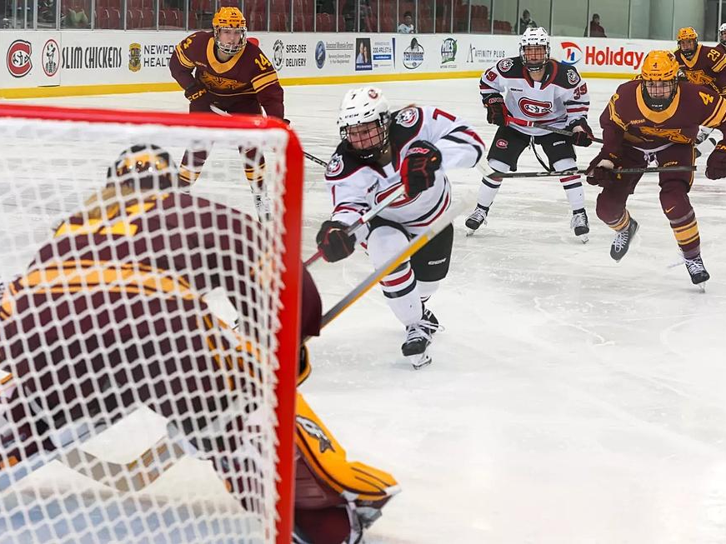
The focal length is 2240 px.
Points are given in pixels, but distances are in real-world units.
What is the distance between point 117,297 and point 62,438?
1.18 ft

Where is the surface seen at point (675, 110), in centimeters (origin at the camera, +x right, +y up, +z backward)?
(125, 64, -892)

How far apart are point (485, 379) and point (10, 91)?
1409 cm

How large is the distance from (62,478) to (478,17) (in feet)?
102

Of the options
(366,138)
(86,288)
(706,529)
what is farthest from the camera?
(366,138)

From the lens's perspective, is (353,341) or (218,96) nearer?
(353,341)

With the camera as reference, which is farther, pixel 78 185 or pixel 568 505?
pixel 78 185

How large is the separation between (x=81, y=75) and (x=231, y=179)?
36.8 ft

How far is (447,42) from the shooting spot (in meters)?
33.5

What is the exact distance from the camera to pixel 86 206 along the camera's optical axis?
159 inches

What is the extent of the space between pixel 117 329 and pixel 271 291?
13.1 inches

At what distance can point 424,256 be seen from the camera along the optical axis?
717 cm

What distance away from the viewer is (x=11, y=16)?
20.3m

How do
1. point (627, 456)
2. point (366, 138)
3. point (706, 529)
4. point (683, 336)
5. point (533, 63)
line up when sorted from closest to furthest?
point (706, 529), point (627, 456), point (366, 138), point (683, 336), point (533, 63)

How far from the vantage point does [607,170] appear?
9338 millimetres

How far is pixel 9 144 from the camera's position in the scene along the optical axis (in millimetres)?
11637

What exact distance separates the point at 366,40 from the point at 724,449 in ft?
82.8

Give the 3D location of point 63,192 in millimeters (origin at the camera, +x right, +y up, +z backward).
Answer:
(-1229, 325, -9206)

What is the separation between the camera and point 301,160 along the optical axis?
11.5 feet

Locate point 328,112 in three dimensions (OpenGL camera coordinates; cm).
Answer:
(-33, 156, -2178)

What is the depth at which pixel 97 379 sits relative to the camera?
395 centimetres

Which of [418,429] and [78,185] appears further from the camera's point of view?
[78,185]

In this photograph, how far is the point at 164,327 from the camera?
12.7ft
